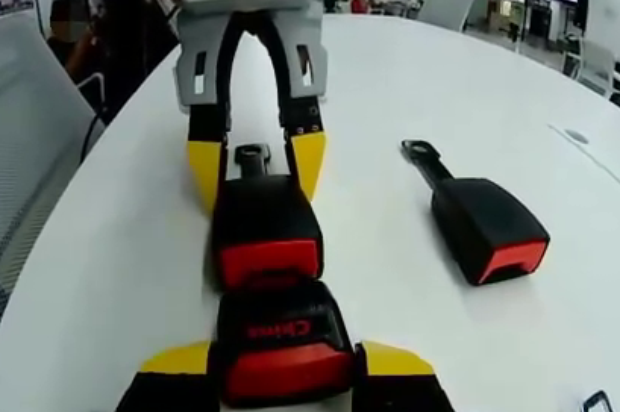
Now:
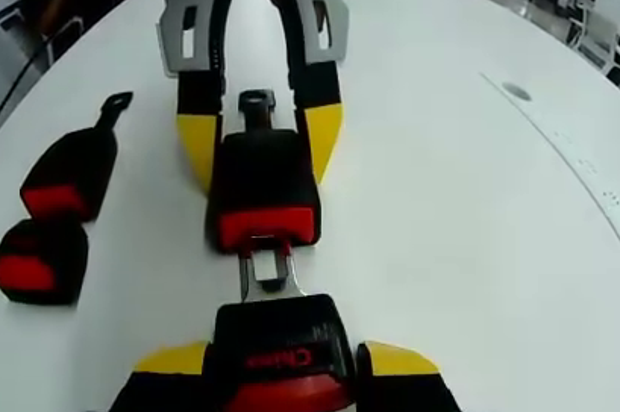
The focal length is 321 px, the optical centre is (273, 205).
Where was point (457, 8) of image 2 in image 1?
[490, 63]
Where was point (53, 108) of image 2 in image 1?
[158, 161]
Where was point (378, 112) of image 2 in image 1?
[506, 174]
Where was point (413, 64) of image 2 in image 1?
[499, 126]
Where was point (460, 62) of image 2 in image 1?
[526, 121]
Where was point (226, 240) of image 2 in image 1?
moved
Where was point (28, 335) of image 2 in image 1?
out of view
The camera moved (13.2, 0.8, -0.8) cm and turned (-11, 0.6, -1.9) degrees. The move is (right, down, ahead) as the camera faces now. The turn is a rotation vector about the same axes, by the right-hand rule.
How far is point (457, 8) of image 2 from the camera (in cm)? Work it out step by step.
Same point in image 1: (490, 63)
Lens distortion: too large to triangulate
Depth by eye: about 55.8 cm
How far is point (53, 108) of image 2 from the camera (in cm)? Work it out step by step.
Same point in image 1: (158, 161)
Lens distortion: too large to triangulate
Depth by eye: about 27.8 cm
